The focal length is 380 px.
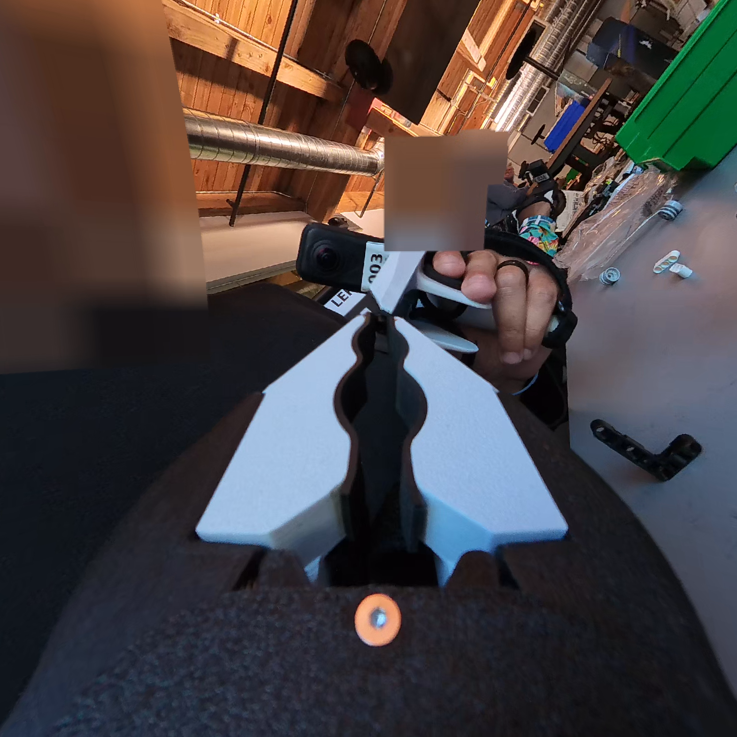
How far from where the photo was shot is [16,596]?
192 mm

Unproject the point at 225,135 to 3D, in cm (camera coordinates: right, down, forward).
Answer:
(-84.7, -139.5, 226.4)

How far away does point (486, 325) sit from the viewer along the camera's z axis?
24.4 cm

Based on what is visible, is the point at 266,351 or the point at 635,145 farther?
the point at 635,145

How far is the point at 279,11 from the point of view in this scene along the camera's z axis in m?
2.936

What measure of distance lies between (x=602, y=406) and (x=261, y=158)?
2.891 m

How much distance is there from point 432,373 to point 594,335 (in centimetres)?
36.5

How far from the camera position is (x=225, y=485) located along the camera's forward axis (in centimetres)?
7.4

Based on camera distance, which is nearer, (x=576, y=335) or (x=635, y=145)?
(x=576, y=335)

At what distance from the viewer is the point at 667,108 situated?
1.250 ft

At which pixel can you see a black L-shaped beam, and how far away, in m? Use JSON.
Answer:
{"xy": [642, 454], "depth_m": 0.171}

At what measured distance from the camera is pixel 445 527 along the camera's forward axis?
0.068 metres

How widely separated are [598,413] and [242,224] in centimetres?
379.1

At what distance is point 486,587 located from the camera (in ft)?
0.177

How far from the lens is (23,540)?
0.205 meters

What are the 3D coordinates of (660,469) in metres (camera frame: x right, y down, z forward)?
(0.135, 0.046, 0.170)

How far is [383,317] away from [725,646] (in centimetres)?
14.8

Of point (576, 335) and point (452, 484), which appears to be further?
point (576, 335)

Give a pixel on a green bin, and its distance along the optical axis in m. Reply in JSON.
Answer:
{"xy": [724, 55], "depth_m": 0.348}
